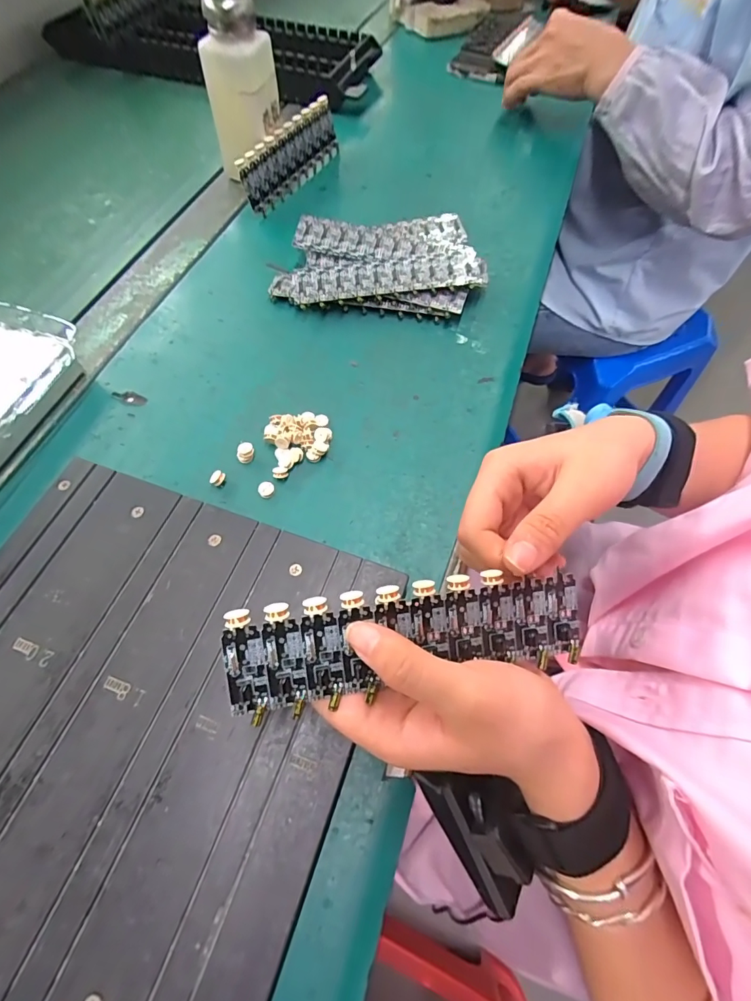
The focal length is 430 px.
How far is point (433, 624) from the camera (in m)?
0.18
